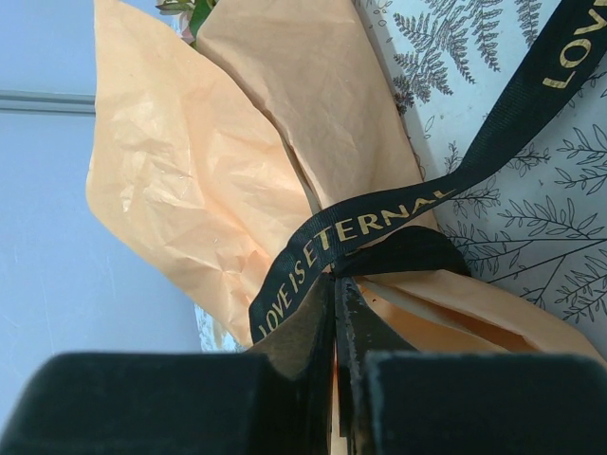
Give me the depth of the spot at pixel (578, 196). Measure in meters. It's 0.138 meters away.
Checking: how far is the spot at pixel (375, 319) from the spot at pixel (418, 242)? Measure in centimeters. roughly 7.9 centimeters
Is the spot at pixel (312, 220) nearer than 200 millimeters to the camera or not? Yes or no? yes
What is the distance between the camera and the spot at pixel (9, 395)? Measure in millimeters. Around 656 millimeters.
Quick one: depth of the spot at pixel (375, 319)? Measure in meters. Estimated at 0.098 meters.
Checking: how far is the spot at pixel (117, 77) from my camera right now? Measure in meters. Roughly 0.224 meters.
